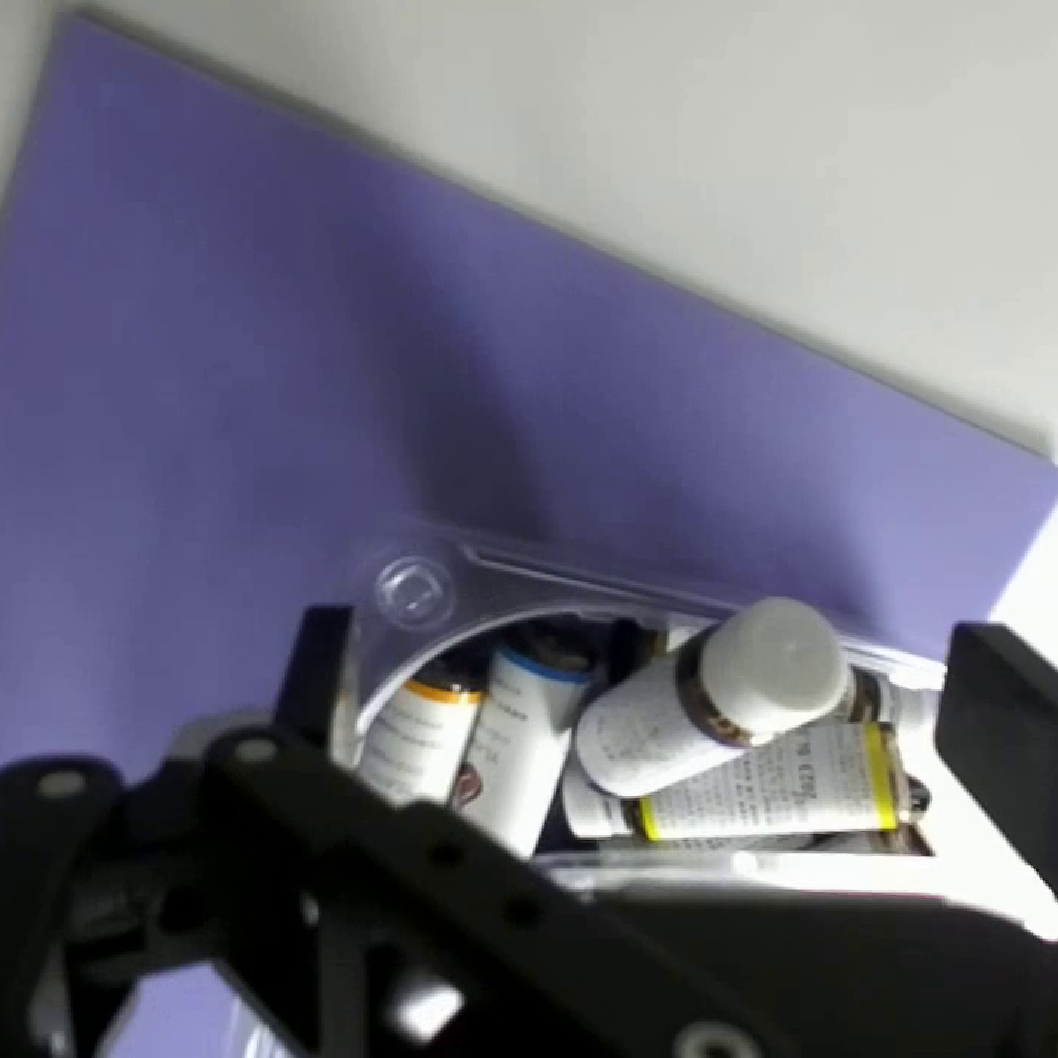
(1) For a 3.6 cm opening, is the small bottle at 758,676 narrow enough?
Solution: yes
